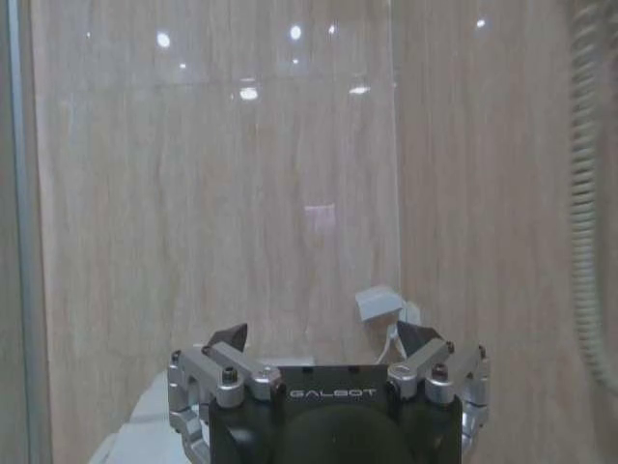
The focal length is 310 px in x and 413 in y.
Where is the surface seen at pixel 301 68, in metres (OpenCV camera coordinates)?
(-0.031, -0.364, 0.892)

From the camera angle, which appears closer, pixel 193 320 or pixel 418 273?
pixel 418 273

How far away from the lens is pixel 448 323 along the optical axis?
24.15 inches

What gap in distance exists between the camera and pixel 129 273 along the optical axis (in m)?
0.883

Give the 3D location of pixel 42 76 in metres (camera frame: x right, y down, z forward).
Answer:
(-0.778, -0.347, 0.891)

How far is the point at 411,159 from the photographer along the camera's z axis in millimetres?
791

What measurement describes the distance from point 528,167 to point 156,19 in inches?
38.48

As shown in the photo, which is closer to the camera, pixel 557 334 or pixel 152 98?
pixel 557 334

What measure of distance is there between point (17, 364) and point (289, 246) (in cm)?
76.7

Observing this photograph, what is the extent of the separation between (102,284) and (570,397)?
1035mm

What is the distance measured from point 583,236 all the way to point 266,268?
2.387ft

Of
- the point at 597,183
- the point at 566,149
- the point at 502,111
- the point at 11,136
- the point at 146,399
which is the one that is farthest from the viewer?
the point at 11,136

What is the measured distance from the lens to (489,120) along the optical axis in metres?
0.465

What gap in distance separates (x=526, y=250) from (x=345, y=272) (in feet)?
1.760

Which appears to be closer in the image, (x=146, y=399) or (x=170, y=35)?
(x=146, y=399)

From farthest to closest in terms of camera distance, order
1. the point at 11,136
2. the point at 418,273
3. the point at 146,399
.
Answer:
the point at 11,136, the point at 418,273, the point at 146,399

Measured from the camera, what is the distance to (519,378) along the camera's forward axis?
1.341 ft

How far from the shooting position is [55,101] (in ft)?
2.967

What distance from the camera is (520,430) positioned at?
409 mm

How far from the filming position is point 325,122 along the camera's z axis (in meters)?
0.892

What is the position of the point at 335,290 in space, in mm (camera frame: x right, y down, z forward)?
(66, 114, 893)

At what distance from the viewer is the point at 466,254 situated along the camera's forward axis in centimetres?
53.8

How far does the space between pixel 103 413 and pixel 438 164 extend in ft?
3.315
